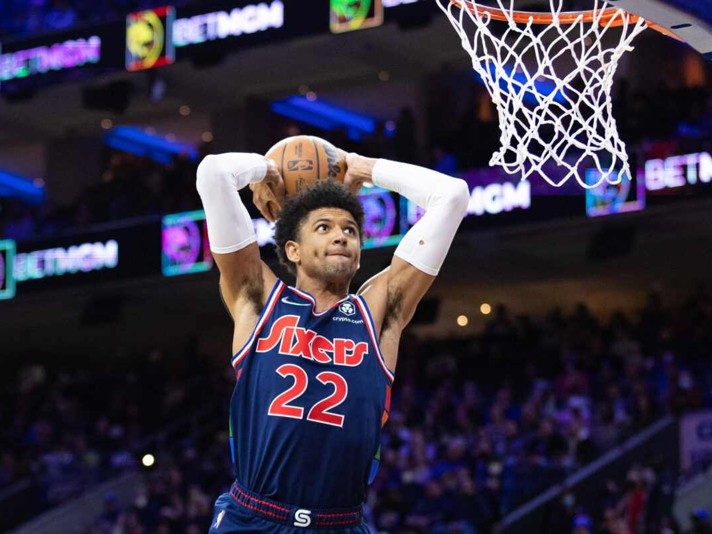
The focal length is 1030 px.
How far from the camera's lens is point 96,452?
1546cm

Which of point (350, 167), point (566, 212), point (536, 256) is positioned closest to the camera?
point (350, 167)

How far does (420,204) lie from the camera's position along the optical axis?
404 centimetres

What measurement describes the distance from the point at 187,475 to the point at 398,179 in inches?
417

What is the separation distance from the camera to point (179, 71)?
16859 mm

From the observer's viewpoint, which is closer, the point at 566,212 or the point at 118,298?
the point at 566,212

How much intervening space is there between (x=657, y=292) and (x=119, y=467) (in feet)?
29.4

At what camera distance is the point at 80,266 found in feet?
51.1

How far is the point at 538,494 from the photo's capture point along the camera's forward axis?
11.0 metres

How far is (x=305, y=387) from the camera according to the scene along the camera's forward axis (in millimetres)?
3519

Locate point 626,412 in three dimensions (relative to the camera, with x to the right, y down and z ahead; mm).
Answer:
(3190, 1713, 12093)

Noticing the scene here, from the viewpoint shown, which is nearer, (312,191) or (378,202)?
(312,191)

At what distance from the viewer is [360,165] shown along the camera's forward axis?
4176 mm

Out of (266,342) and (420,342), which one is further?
(420,342)

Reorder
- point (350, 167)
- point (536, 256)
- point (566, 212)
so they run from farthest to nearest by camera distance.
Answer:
point (536, 256) > point (566, 212) > point (350, 167)

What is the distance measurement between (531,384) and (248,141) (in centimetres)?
702

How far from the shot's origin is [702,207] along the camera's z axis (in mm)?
12321

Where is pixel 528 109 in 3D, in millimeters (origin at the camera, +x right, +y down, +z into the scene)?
(925, -845, 5494)

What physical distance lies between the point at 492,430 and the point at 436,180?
875 cm

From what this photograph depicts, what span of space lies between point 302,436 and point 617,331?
10.8 meters

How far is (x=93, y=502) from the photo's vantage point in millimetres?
14911

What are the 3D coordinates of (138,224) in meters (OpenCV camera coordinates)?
(-3.17, -0.62, 15.03)

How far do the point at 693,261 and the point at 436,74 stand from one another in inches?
199
